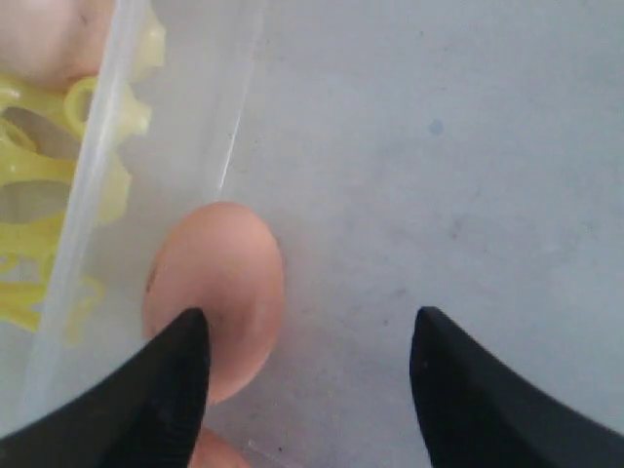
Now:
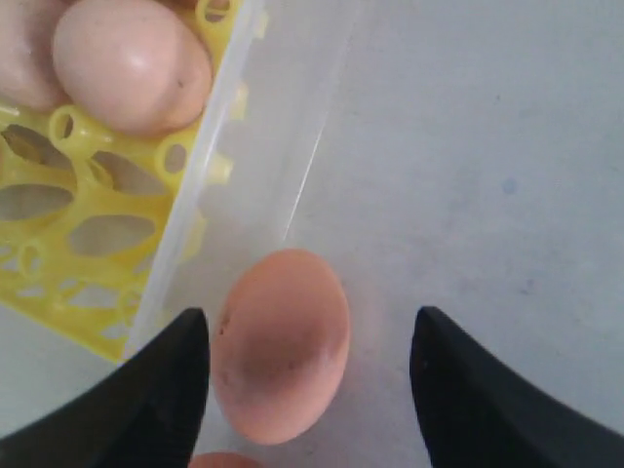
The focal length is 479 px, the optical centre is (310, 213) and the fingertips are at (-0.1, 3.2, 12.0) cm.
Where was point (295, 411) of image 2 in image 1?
[232, 368]
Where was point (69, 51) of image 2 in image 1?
out of view
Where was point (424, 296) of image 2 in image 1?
[360, 248]
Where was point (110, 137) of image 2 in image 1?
[17, 91]
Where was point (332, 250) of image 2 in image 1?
[267, 204]
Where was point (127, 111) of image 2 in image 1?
[27, 52]
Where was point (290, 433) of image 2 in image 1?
[228, 390]
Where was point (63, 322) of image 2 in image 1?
out of view
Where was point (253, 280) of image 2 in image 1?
[181, 235]
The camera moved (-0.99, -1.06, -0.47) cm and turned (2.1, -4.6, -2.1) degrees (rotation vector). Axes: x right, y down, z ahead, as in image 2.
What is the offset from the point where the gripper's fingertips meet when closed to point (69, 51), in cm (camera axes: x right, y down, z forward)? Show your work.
Match in image 1: out of view, so can't triangulate
Depth ≈ 13.0 cm
Right of the camera = (x - centre x) × depth / focal length = (69 - 310) × 13.0 / 479 = -6.5 cm
Down from the camera = (y - centre y) × depth / focal length = (51 - 213) × 13.0 / 479 = -4.4 cm
From the fingertips = (right, down, depth) - fingertips = (-6.5, -4.4, 13.0) - (-0.1, 3.2, 12.0) = (-6.4, -7.6, 1.0) cm
Would closing now pinch that exact spot? no
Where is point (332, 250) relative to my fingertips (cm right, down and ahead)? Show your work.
Match in image 1: (267, 204)
Lens distortion: small
Without the rotation = (267, 204) rotated by (-2.1, 4.6, 2.1) degrees = (306, 221)
Shift in y = 221 - 250 = -29 px
Pixels from centre = 221 - 213 = 8 px
Depth = (focal length × move down - pixels from centre × move ahead) / shift = (479 × (-1.06) - 8 × (-0.47)) / (-29) = (-507.74 - (-3.76)) / (-29) = -503.98 / (-29) = 17.4 cm
Right of the camera = (x - centre x) × depth / focal length = (332 - 310) × 17.4 / 479 = 0.8 cm
Down from the camera = (y - centre y) × depth / focal length = (250 - 213) × 17.4 / 479 = 1.3 cm
From the fingertips = (right, down, depth) - fingertips = (0.8, 1.3, 17.4) - (-0.1, 3.2, 12.0) = (0.9, -1.9, 5.4) cm
Would closing now pinch that exact spot? no
